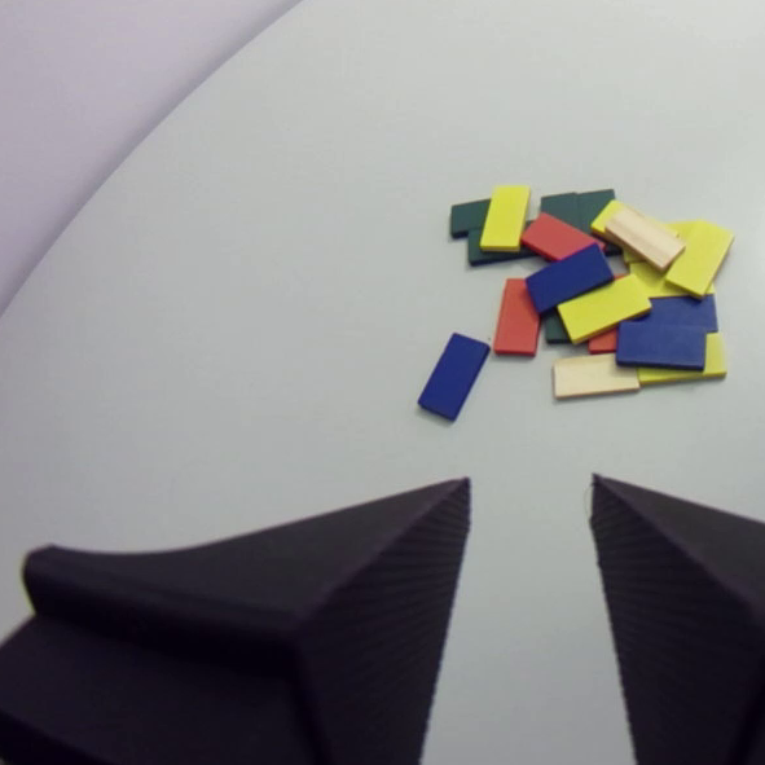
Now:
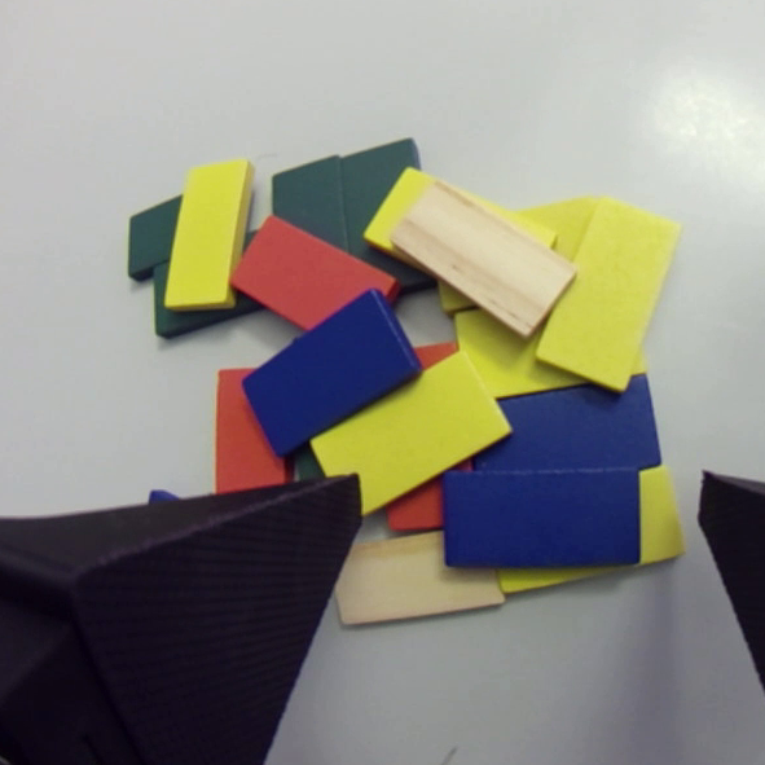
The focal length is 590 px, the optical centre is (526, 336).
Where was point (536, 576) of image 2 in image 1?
[657, 374]
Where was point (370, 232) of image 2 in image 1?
[594, 224]
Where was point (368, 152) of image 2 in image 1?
[591, 192]
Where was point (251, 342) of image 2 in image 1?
[523, 268]
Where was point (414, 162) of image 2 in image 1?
[615, 198]
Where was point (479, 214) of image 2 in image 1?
[645, 219]
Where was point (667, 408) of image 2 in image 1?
[723, 311]
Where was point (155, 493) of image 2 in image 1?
[457, 334]
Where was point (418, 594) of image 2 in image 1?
[597, 382]
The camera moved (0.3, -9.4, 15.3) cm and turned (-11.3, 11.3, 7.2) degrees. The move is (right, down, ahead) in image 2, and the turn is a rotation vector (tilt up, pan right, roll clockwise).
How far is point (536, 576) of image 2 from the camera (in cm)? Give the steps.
Match in image 1: (657, 374)
Lens distortion: too large to triangulate
Depth: about 12.4 cm
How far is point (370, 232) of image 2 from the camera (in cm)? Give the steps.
Match in image 1: (594, 224)
Lens distortion: small
With the camera's turn undone = (594, 224) rotated by (11.3, -11.3, -7.2) degrees = (455, 96)
Parallax in y = 96 - 232 = -136 px
Pixels from centre = 96 - 336 = -240 px
Depth = (focal length * move down - pixels from centre * move ahead) / parallax = (590 * (-9.4) - (-240) * 15.3) / (-136) = (-5546 - (-3672)) / (-136) = -1874 / (-136) = 13.8 cm
